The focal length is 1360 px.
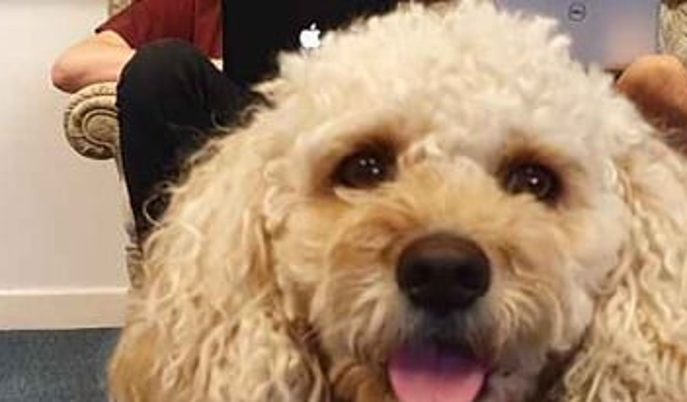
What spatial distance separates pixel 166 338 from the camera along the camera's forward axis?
3.03 ft

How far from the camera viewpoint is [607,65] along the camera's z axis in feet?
7.56

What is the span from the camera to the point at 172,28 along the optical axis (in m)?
2.92

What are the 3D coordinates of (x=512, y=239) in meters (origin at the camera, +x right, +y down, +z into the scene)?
(0.10, 0.02, 0.82)

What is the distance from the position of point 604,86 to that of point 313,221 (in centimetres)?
22

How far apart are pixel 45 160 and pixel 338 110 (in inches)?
116

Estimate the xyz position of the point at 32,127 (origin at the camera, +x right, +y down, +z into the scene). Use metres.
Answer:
(-0.81, -0.19, 3.71)

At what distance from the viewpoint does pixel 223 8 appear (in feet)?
7.86

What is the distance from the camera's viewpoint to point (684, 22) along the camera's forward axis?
3386 millimetres

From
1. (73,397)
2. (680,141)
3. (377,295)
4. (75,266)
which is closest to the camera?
(377,295)

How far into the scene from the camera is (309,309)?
869mm

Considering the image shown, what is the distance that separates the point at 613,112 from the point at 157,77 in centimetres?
145

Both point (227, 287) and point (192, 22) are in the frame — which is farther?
point (192, 22)

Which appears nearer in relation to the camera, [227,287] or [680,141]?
[227,287]

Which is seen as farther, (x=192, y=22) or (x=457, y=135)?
(x=192, y=22)

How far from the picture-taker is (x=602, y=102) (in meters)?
0.91

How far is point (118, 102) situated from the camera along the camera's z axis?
2.39 meters

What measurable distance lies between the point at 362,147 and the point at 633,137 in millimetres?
186

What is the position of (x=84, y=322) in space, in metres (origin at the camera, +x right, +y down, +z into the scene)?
(-0.69, 0.33, 3.74)

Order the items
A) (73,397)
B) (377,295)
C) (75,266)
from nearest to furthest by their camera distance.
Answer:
(377,295)
(73,397)
(75,266)

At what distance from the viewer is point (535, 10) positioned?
7.47 ft

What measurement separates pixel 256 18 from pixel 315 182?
4.92ft

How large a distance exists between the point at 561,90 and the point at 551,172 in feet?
0.18
